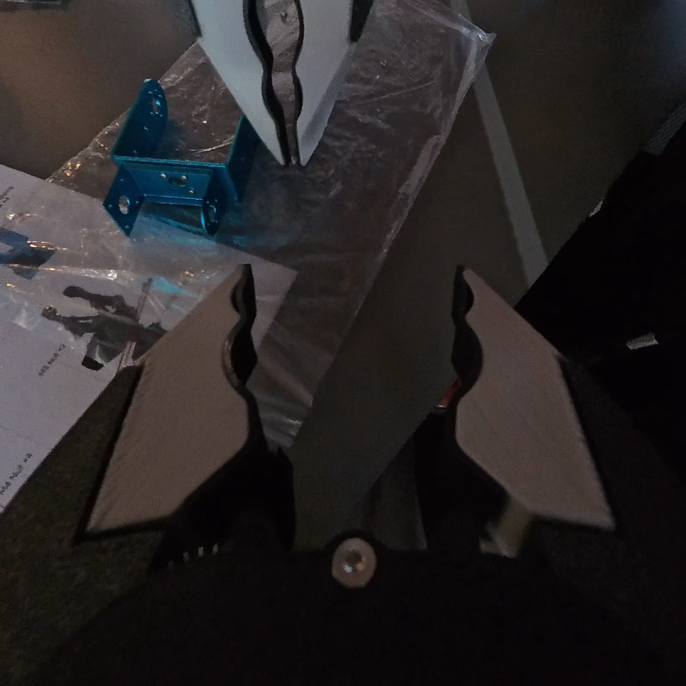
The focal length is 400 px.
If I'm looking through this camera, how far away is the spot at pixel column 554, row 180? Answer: Approximately 20.7 cm.
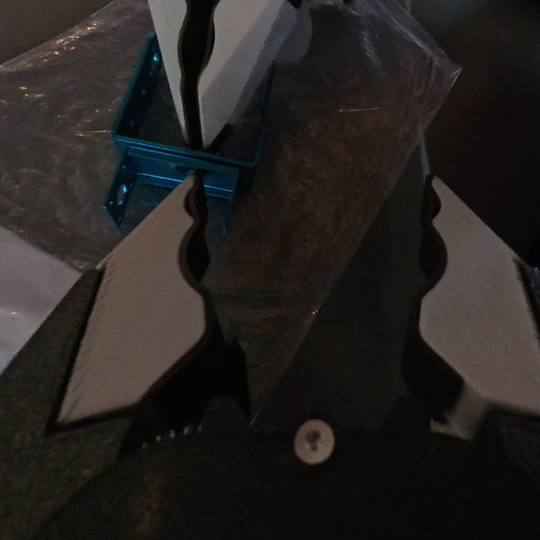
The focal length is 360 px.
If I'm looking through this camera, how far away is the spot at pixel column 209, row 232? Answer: Approximately 16.0 cm.
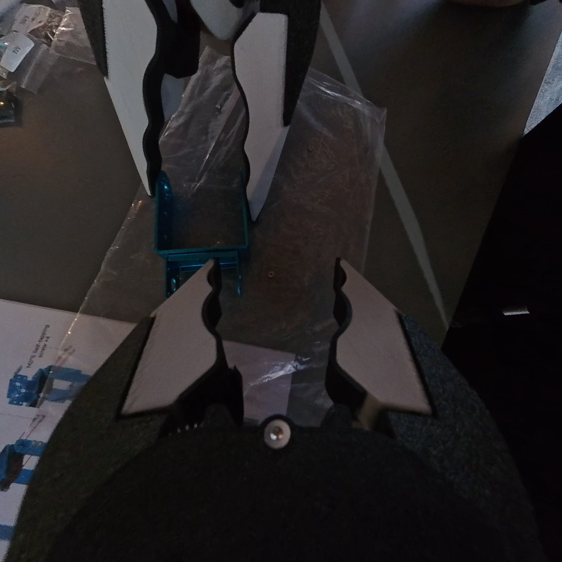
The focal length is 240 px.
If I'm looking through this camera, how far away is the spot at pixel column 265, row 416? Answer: Approximately 14.5 cm.
